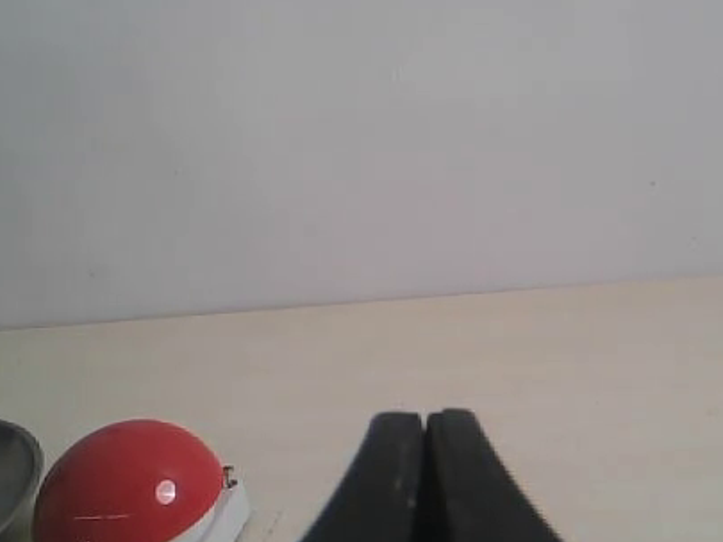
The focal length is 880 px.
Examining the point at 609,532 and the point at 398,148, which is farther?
the point at 398,148

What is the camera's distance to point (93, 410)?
62.3 centimetres

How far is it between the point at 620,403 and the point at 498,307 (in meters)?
0.165

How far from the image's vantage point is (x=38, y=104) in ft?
2.269

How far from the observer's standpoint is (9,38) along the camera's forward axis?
0.672 metres

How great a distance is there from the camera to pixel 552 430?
20.21 inches

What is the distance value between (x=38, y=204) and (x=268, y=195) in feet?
0.621

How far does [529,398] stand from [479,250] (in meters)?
0.173

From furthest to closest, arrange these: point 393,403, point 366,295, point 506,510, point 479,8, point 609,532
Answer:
point 366,295
point 479,8
point 393,403
point 609,532
point 506,510

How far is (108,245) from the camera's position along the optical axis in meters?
0.737

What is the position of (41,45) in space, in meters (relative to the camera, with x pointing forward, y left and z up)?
(0.670, 0.238, 0.169)

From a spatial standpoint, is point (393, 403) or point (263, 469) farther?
point (393, 403)

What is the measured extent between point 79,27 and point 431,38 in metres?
0.260

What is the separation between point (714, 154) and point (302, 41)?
0.314 metres

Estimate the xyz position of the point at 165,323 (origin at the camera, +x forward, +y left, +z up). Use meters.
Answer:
(0.745, 0.162, -0.043)

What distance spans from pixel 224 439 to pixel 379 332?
0.156m

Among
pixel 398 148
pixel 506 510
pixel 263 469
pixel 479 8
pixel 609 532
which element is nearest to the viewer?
pixel 506 510

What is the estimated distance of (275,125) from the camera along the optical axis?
671mm

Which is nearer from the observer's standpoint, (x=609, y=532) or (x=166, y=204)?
(x=609, y=532)

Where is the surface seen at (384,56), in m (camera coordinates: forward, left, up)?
(0.636, -0.017, 0.157)

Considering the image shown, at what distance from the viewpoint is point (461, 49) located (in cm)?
62.6

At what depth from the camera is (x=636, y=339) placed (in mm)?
599

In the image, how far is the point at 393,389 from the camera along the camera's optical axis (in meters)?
0.585
